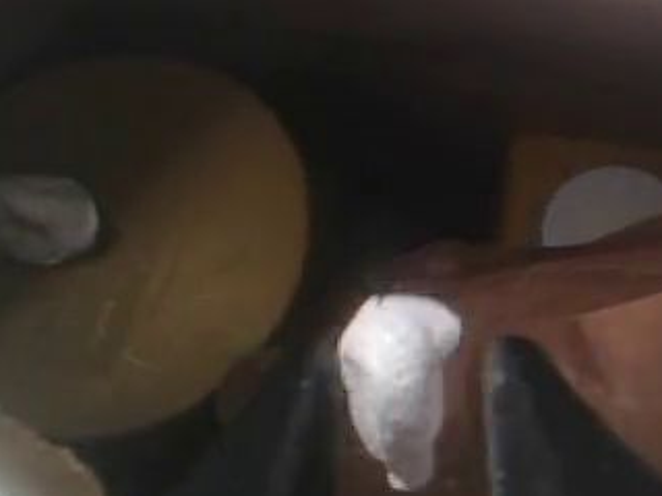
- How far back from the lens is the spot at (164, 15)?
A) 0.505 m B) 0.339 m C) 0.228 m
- C) 0.228 m
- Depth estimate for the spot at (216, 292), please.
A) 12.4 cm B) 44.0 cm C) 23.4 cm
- C) 23.4 cm
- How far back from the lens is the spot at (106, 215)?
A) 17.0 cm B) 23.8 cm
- B) 23.8 cm
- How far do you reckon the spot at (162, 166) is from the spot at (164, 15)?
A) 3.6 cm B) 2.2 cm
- A) 3.6 cm
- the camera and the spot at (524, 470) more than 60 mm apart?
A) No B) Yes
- B) Yes
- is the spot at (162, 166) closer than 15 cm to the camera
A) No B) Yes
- A) No
